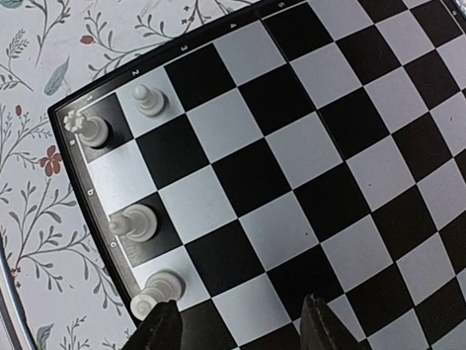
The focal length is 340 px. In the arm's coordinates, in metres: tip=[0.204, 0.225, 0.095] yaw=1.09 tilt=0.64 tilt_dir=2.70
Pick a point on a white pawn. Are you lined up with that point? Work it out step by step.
White pawn: pixel (164, 288)
Going straight down, the gripper lands at: (242, 273)
Error right in the image ≈ -0.039 m
Error up in the image ≈ -0.006 m
Image right, in the arm's axes = (cos(yaw), sin(yaw)) = (cos(1.09), sin(1.09)) = (0.462, 0.887)
Image up, in the arm's axes = (-sin(yaw), cos(yaw)) = (-0.887, 0.462)
Move = error right × image right + error up × image up = -0.039 × (0.462, 0.887) + (-0.006) × (-0.887, 0.462) = (-0.013, -0.037) m
Target = tip + move = (0.204, 0.225) + (-0.013, -0.037) = (0.191, 0.188) m
Distance to move = √((-0.013)² + (-0.037)²) = 0.039 m
Lined up (within 0.02 m)? 0.039 ≥ 0.02, so no
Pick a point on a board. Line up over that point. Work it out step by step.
Board: pixel (339, 150)
Going straight down, the gripper lands at: (242, 273)
Error right in the image ≈ 0.053 m
Error up in the image ≈ 0.063 m
Image right, in the arm's axes = (cos(yaw), sin(yaw)) = (cos(1.09), sin(1.09)) = (0.462, 0.887)
Image up, in the arm's axes = (-sin(yaw), cos(yaw)) = (-0.887, 0.462)
Move = error right × image right + error up × image up = 0.053 × (0.462, 0.887) + 0.063 × (-0.887, 0.462) = (-0.031, 0.076) m
Target = tip + move = (0.204, 0.225) + (-0.031, 0.076) = (0.173, 0.301) m
Distance to move = √((-0.031)² + 0.076²) = 0.082 m
Lined up already (within 0.02 m)? 0.082 ≥ 0.02, so no
